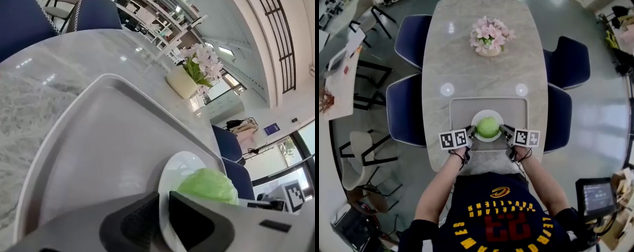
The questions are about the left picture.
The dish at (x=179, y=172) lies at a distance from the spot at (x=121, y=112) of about 10.7 cm.
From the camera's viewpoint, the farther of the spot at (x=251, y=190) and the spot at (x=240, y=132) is the spot at (x=240, y=132).
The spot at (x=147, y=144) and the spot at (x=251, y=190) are 52.2 cm apart.
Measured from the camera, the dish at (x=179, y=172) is 12.0 cm away.
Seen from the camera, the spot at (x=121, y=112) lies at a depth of 13.4 cm.
